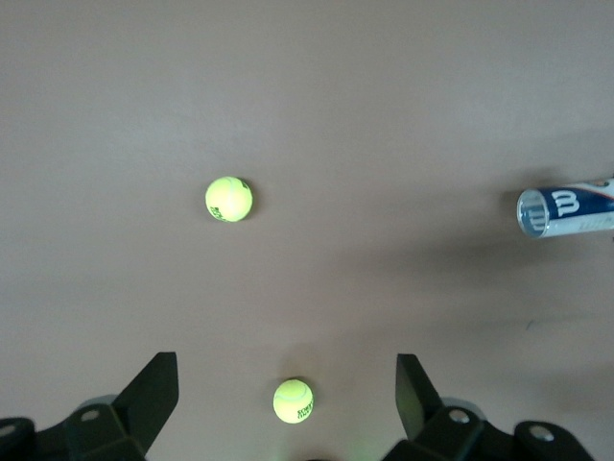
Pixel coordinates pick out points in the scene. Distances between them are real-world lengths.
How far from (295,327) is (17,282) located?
0.478 m

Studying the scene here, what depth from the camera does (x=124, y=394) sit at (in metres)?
0.129

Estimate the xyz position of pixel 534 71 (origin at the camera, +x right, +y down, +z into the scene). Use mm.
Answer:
(339, -245, 555)

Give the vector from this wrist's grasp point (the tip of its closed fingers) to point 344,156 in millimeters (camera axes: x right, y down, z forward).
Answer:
(65, -185, 417)

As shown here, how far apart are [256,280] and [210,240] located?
0.331 feet

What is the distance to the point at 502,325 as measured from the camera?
25.00 inches

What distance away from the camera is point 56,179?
59.0 cm

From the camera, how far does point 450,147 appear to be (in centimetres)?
57.7

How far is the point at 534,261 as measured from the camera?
2.012 ft

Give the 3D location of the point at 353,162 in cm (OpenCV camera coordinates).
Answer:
(6.8, -11.2, 58.3)

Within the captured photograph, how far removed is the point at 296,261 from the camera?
615 mm

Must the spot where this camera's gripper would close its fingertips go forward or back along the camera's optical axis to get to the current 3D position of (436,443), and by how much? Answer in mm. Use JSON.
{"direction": "back", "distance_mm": 66}

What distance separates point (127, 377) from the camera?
660 mm

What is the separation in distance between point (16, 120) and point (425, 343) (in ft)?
2.473

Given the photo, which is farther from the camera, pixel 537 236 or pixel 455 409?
pixel 537 236

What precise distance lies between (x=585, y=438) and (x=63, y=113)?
105.4 cm

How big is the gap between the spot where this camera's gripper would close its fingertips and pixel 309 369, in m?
0.520

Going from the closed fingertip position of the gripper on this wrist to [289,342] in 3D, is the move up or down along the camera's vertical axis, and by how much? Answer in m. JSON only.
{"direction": "down", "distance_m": 0.124}

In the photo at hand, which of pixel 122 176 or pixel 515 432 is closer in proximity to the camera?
pixel 515 432

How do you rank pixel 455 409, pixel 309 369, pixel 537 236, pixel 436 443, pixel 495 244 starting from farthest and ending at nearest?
1. pixel 309 369
2. pixel 495 244
3. pixel 537 236
4. pixel 455 409
5. pixel 436 443

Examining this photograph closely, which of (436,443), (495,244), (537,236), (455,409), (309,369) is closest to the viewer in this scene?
(436,443)

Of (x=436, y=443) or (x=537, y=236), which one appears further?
(x=537, y=236)

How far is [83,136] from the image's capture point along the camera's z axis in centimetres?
57.7

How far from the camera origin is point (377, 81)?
21.99 inches

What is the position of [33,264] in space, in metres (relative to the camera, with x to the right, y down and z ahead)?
(-0.465, 0.050, 0.619)

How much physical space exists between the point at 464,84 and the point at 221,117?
0.374 metres

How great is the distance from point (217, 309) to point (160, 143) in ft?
0.937
